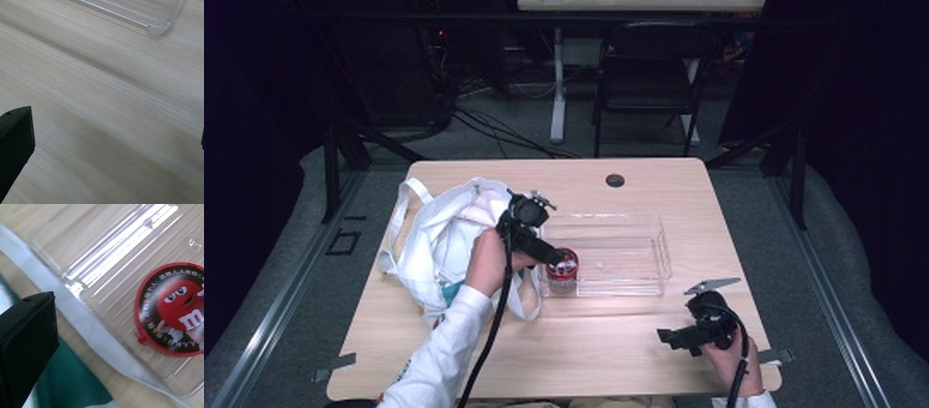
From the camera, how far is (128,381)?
0.727ft

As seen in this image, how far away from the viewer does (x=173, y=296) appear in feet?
0.498

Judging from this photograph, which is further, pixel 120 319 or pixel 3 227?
pixel 3 227

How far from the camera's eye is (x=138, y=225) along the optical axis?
25.6 centimetres

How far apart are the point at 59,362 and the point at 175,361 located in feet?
0.344

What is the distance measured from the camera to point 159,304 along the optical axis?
15.2 cm

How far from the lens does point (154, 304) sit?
153 mm

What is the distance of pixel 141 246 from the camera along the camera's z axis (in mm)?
249

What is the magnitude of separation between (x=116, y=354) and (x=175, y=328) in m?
0.091

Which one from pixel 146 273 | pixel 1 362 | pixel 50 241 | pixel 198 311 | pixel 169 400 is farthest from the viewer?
pixel 50 241

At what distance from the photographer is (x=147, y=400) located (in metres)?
0.215

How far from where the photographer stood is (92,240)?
0.848ft

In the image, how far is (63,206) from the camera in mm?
273

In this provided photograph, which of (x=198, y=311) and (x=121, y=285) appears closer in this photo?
(x=198, y=311)

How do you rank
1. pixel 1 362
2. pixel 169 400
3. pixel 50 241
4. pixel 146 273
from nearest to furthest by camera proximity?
pixel 1 362
pixel 169 400
pixel 146 273
pixel 50 241

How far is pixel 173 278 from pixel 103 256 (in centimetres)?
11.3

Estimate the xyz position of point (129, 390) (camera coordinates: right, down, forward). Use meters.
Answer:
(0.026, 0.078, 0.220)

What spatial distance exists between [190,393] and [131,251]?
0.153m

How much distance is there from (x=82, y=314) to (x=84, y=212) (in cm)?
11.6

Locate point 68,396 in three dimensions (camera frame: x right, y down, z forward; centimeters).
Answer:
(-2.4, 6.6, 18.0)

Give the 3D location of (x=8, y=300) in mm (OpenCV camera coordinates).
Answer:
(-75, -5, 207)

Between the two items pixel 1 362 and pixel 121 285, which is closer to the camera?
pixel 1 362

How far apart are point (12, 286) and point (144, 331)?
16.3 cm
